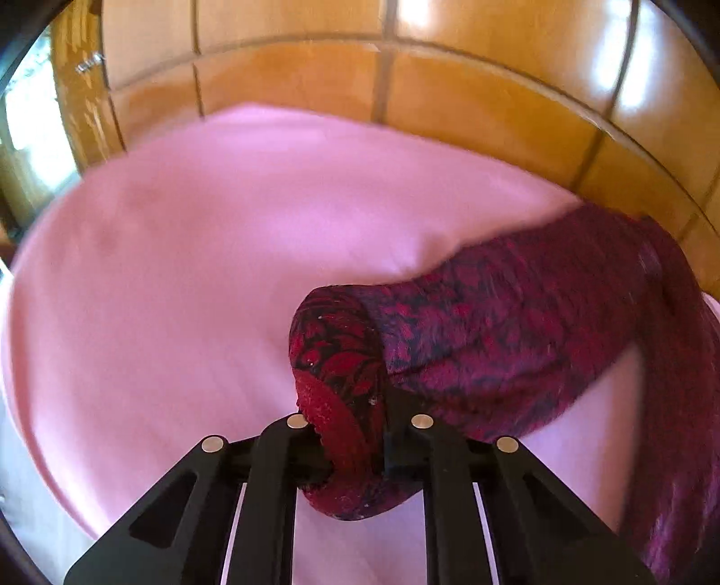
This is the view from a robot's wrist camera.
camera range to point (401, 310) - 13.4cm
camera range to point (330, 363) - 8.4cm
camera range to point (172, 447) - 9.6cm
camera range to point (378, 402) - 8.0cm
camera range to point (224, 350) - 12.9cm
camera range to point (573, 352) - 13.5cm
